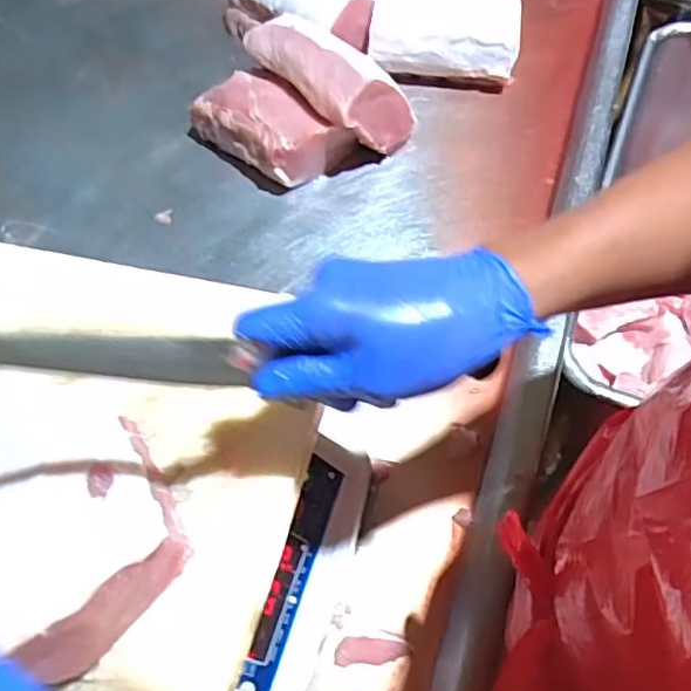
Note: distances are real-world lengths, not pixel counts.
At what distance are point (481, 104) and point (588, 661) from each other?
0.686 m

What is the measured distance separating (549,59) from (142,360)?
0.746 metres

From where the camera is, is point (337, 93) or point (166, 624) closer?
point (166, 624)

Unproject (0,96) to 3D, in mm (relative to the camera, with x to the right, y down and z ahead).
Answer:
(-436, -316, 927)

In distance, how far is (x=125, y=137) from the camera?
0.855 m

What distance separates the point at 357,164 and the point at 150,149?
248 mm

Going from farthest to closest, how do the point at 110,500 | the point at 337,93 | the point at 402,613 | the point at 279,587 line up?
the point at 337,93
the point at 402,613
the point at 279,587
the point at 110,500

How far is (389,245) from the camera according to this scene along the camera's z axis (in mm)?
741

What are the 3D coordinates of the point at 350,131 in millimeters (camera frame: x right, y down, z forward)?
(7, -229, 746)

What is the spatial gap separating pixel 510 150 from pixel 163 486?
0.566 meters

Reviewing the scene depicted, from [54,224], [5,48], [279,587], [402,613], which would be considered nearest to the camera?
[279,587]

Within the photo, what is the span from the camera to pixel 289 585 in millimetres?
493

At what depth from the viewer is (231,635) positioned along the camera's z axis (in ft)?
1.298

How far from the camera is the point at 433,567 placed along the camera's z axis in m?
0.563

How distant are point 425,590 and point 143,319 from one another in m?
0.307

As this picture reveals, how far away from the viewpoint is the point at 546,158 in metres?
0.770

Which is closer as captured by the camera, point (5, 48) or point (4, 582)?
point (4, 582)

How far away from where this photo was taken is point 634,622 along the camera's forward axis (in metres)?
0.258

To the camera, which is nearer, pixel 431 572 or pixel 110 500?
pixel 110 500

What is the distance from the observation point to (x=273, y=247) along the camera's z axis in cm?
74.6

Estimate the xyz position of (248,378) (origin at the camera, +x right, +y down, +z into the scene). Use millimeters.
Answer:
(-46, 16, 339)

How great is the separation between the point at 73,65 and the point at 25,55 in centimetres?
7.9

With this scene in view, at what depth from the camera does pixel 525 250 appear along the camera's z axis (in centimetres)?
32.0
